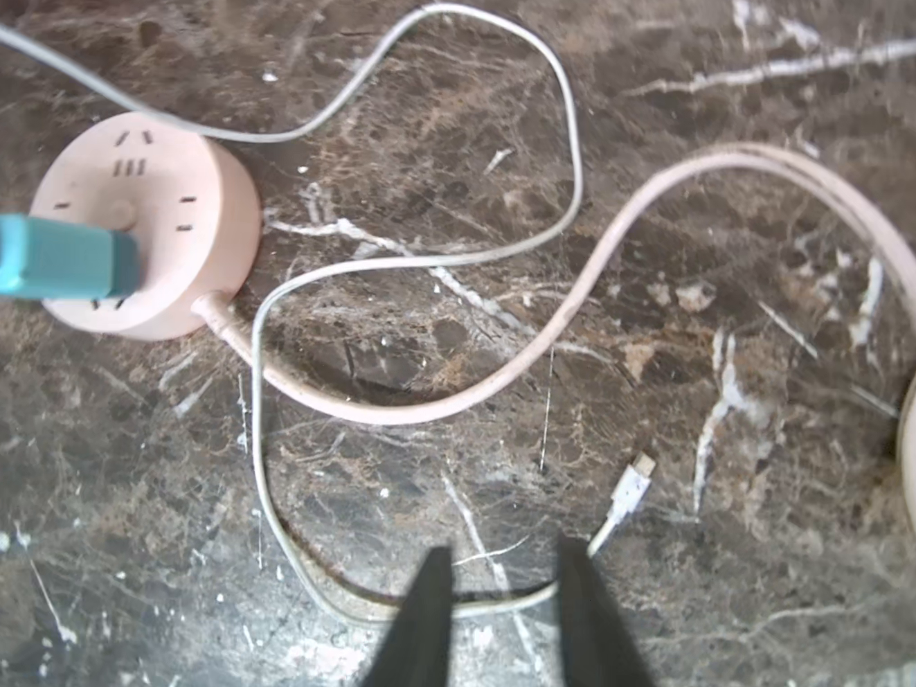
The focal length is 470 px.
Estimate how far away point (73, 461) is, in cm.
22.8
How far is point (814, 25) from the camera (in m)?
0.221
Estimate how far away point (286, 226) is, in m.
0.236
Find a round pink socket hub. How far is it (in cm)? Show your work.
Pixel: (144, 179)
Opposite edges: (36, 193), (247, 273)
Apparent size = sqrt((247 - 36)^2 + (273 - 193)^2) = 226 px
Physical size ≈ 10.7 cm
Distance = focal length * physical size / apparent size = 470 * 10.7 / 226 = 22.3 cm
